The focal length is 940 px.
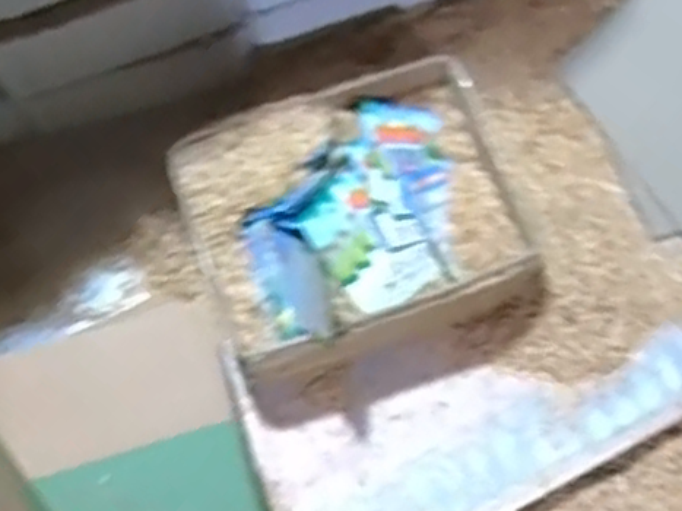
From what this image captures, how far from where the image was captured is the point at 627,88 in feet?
2.522

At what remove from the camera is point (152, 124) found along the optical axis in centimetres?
73.8

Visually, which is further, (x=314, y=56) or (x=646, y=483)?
(x=314, y=56)

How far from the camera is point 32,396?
63.3cm

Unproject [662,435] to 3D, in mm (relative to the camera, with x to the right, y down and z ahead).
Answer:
(237, 133, 705)

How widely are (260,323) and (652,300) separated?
29.6cm

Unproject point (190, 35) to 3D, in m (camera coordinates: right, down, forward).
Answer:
(-0.114, -0.166, 0.708)

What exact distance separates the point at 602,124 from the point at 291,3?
26.8cm

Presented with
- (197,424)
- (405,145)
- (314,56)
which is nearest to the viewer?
(197,424)

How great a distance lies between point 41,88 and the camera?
69.1 cm

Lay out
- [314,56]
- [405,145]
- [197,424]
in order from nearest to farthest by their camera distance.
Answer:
[197,424] → [405,145] → [314,56]

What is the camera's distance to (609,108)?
2.527 feet

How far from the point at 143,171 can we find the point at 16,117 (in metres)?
0.104

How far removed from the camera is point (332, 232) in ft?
2.126

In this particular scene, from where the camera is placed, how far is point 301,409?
2.246 ft

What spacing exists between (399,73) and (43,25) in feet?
0.841

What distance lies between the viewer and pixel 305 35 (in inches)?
30.10

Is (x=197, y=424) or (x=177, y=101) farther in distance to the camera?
(x=177, y=101)

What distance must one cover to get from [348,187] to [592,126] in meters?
0.231

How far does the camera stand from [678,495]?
690 mm

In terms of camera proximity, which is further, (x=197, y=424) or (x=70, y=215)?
(x=70, y=215)

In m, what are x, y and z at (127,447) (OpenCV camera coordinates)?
(-0.141, 0.127, 0.616)

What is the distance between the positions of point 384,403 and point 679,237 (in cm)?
26.3
